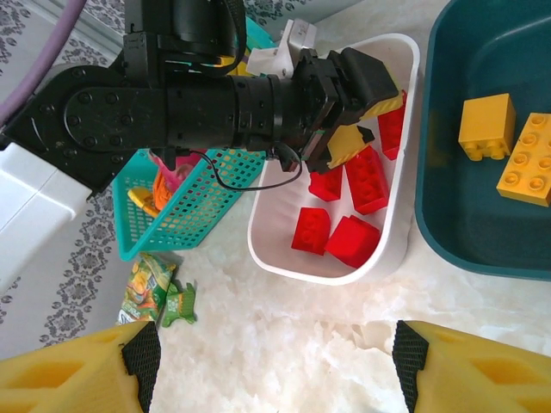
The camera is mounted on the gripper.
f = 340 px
**In this photo, with respect to the orange lego near (486, 131), does the red lego near (312, 230) appear left or right?**
Left.

**To get the orange lego near (486, 131) to the red lego near (312, 230), which way does it have to go in the frame: down or up?**
Down.

**Would the fingertips overshoot the level of the red lego near (312, 230) were the gripper moved 100 millimetres forward along its axis?**
No.

